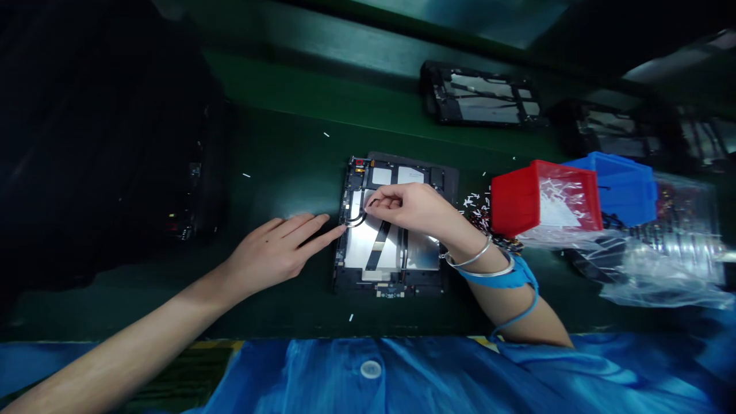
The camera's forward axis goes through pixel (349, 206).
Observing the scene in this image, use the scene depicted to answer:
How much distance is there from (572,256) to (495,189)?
0.21m

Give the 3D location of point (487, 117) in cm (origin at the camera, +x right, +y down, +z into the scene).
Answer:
(24.6, -21.0, 31.9)

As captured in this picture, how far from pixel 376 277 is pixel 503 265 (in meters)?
0.13

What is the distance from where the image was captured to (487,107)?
1.074 ft

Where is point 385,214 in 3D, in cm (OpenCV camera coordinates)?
(3.8, 1.3, 19.4)

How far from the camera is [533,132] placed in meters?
0.34

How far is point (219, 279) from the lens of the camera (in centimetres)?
17.1

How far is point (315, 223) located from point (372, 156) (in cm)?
15.4

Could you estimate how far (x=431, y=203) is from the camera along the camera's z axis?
6.96 inches

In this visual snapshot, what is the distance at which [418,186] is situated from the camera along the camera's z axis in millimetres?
186

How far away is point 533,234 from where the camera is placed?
9.36 inches

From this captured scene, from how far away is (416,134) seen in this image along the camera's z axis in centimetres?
29.1

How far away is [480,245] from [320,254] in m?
0.17

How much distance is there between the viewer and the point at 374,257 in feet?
0.76

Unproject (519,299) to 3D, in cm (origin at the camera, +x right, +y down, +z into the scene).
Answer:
(17.9, 13.2, 18.9)

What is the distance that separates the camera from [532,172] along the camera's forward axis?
0.24 metres

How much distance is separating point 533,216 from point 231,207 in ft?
1.26

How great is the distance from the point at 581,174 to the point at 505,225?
143 millimetres
